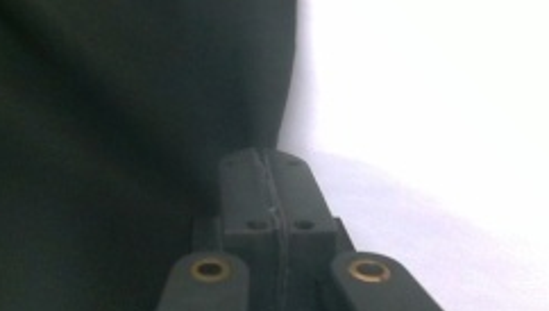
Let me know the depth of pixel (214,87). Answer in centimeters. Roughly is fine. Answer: 14 centimeters
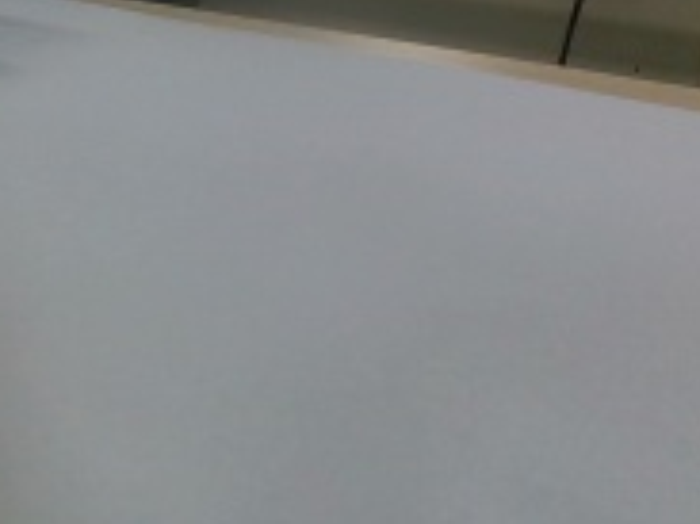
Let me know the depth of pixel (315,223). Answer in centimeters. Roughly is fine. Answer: 32 centimeters
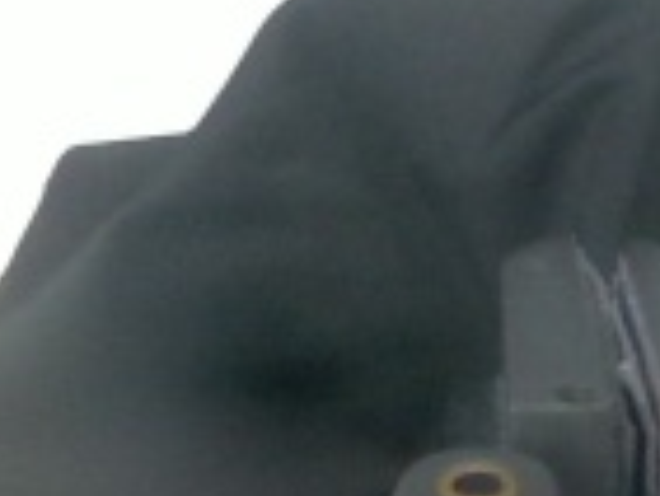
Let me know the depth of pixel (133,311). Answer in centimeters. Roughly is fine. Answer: 13 centimeters
